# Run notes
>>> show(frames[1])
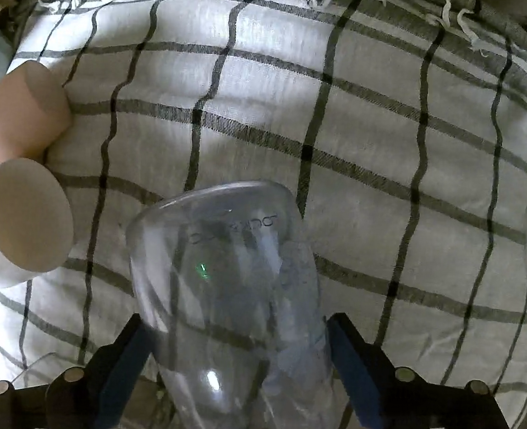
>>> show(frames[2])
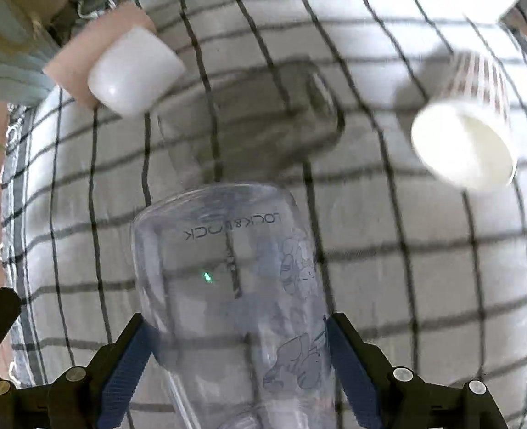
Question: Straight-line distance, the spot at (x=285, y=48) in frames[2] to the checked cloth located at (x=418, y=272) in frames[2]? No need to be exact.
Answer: About 0.20 m.

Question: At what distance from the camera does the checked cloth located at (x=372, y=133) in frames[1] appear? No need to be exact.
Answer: About 0.14 m.

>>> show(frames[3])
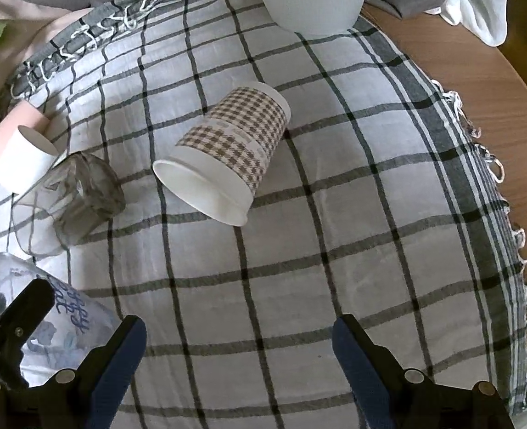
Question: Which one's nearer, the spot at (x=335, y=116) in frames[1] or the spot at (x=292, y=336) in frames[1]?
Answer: The spot at (x=292, y=336) in frames[1].

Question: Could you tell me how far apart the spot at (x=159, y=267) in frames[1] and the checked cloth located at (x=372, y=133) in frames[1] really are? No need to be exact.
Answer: About 0.13 m.

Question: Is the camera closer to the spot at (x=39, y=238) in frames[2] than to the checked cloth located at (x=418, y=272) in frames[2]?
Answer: No.

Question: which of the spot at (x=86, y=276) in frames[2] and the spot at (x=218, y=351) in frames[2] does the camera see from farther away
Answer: The spot at (x=86, y=276) in frames[2].

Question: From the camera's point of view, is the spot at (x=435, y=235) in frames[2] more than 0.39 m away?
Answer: No.

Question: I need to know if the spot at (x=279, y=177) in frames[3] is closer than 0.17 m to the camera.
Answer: No.

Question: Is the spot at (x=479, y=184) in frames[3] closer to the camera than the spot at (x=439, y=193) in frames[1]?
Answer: No.

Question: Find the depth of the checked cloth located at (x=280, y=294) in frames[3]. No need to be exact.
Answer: About 0.19 m.

